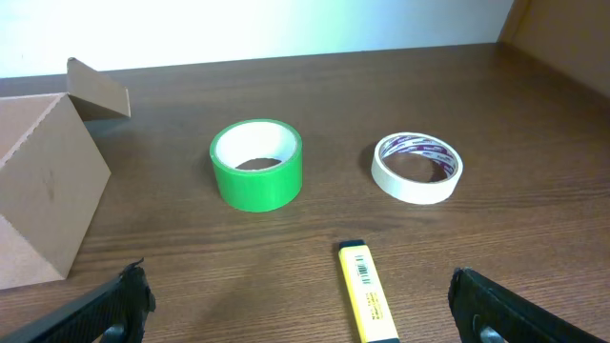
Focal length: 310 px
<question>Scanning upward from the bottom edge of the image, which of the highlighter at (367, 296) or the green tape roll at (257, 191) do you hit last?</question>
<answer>the green tape roll</answer>
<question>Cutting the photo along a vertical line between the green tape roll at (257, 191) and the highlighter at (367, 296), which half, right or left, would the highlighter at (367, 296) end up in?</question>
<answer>right</answer>
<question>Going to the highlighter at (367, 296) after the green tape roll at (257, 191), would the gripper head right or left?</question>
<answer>right</answer>
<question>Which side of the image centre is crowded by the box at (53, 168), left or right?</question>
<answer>left</answer>
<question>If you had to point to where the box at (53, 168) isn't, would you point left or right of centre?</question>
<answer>right</answer>
